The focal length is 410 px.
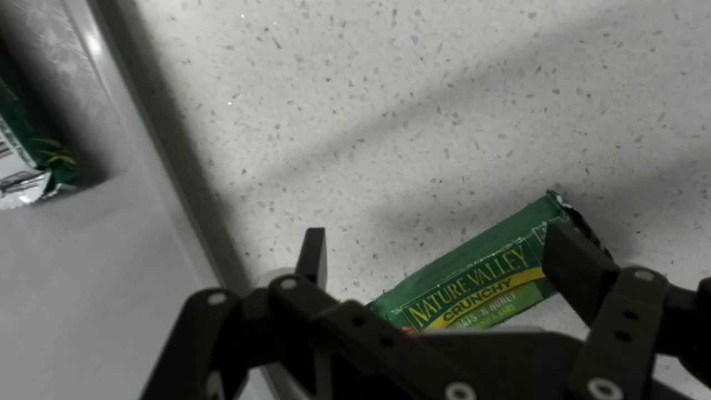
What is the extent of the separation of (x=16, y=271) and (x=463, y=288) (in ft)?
0.756

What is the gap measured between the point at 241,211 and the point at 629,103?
18.7 centimetres

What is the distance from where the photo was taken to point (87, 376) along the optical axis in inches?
9.31

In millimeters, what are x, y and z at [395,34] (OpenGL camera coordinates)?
(15, 69, -173)

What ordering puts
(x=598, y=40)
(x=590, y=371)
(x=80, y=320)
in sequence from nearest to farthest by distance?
(x=590, y=371) → (x=598, y=40) → (x=80, y=320)

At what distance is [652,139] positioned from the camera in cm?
18.6

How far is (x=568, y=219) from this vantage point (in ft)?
0.580

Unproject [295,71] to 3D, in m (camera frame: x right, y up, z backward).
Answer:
(-0.028, 0.055, -0.179)

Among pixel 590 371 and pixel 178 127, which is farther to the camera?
pixel 178 127

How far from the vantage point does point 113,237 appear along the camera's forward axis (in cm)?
20.6

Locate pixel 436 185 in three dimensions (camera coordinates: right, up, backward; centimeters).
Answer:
(3.7, 0.5, -19.6)

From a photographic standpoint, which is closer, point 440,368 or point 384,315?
point 440,368

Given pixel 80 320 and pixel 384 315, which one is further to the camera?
pixel 80 320

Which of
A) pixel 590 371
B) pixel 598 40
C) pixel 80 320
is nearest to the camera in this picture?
pixel 590 371

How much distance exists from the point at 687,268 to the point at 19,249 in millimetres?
342

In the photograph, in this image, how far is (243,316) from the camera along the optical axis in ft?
0.352

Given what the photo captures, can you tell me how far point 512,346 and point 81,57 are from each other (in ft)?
0.659

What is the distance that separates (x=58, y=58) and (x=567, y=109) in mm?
226

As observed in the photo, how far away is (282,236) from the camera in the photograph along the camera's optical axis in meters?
0.207

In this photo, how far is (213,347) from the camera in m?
0.088

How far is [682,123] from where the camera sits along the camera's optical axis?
0.599 ft

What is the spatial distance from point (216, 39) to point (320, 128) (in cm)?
5.8

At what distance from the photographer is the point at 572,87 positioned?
17.9cm
